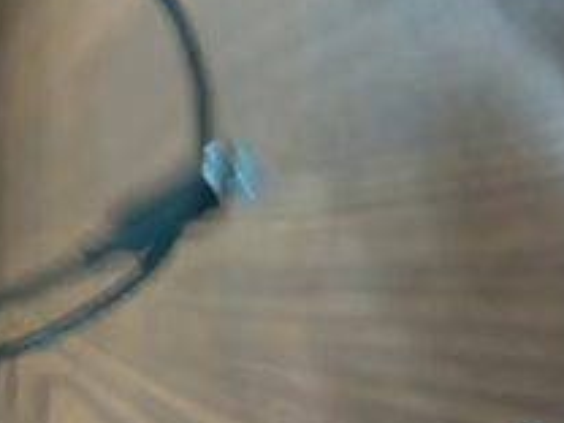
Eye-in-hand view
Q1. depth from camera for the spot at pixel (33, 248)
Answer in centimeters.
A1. ~71.1 centimeters.

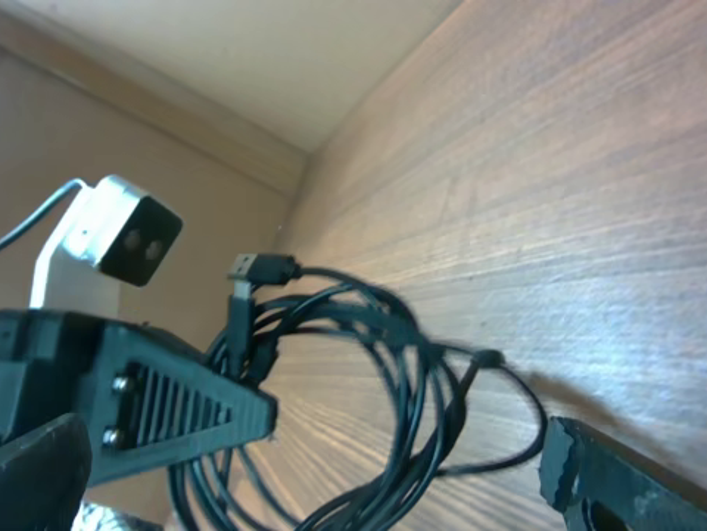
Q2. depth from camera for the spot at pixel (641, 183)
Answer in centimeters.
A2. ~24.5 centimeters.

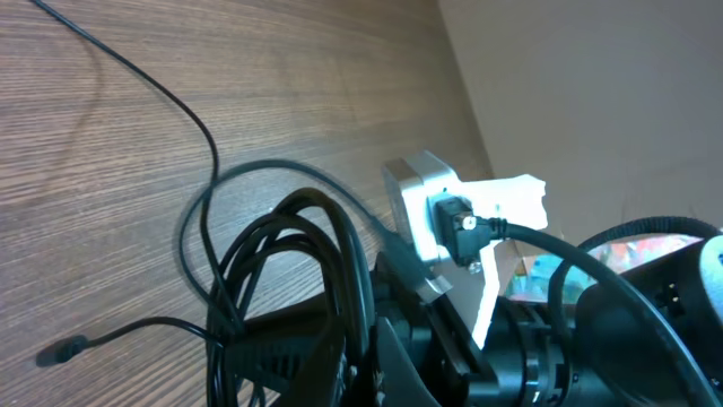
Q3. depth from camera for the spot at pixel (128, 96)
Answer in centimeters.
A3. ~27.0 centimeters.

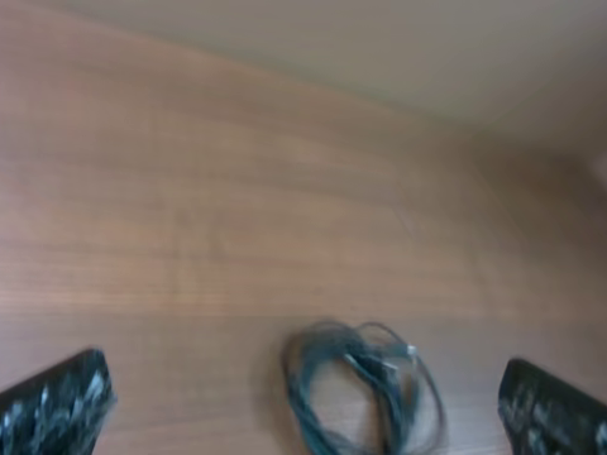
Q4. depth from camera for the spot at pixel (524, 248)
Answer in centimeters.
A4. ~59.7 centimeters.

